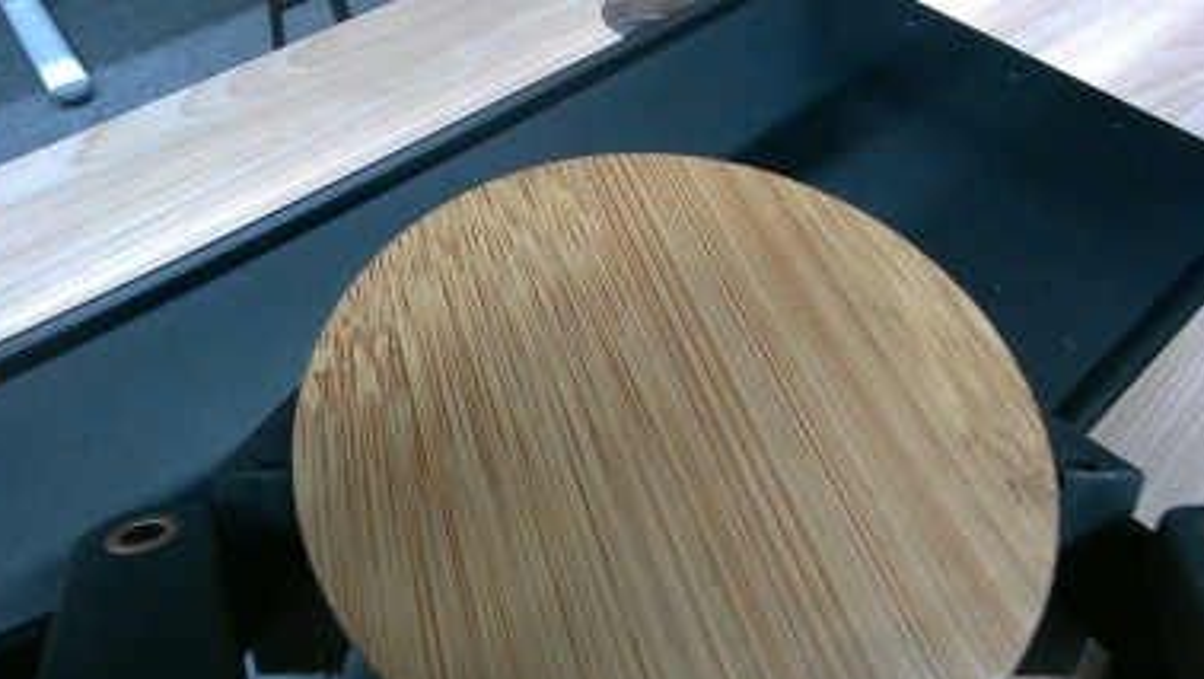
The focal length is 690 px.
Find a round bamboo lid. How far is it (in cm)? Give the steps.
Position in the image: (676, 486)
Opposite edges: (294, 459), (1052, 459)
Size in the image = 1052 - 294 = 758 px
Physical size ≈ 7.7 cm
Distance from the camera = focal length * physical size / size in the image = 690 * 7.7 / 758 = 7.0 cm
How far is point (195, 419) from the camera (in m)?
0.180
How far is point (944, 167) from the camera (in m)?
0.229
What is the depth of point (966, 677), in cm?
5.9
